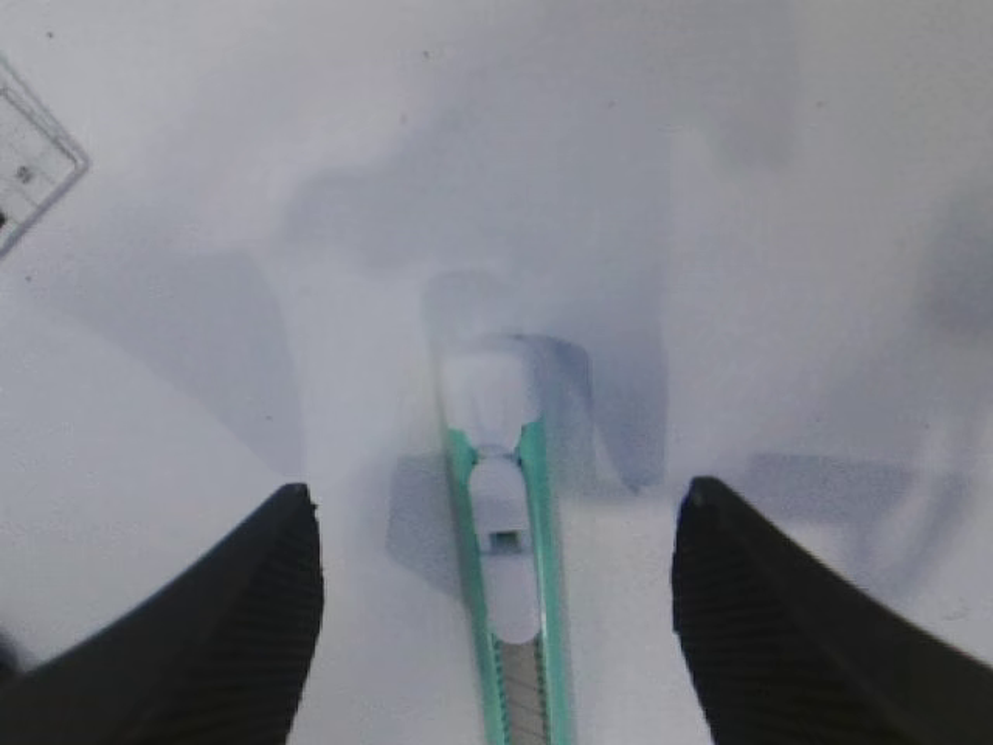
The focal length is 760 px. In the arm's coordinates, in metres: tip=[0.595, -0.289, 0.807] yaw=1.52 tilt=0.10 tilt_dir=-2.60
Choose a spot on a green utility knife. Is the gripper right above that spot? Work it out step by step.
Green utility knife: pixel (505, 542)
Going straight down, the gripper lands at: (491, 502)
Gap right in the picture: about 0.002 m
Gap up in the picture: about -0.009 m
Picture right, in the arm's axes = (cos(yaw), sin(yaw)) = (cos(1.52), sin(1.52)) = (0.051, 0.999)
Picture up, in the arm's axes = (-sin(yaw), cos(yaw)) = (-0.999, 0.051)
Move = gap right * picture right + gap up * picture up = 0.002 * (0.051, 0.999) + (-0.009) * (-0.999, 0.051) = (0.009, 0.002) m
Target = tip + move = (0.595, -0.289) + (0.009, 0.002) = (0.604, -0.287) m
Length of the move = sqrt(0.009^2 + 0.002^2) = 0.009 m
Lined up (within 0.02 m)? 0.009 < 0.02, so yes
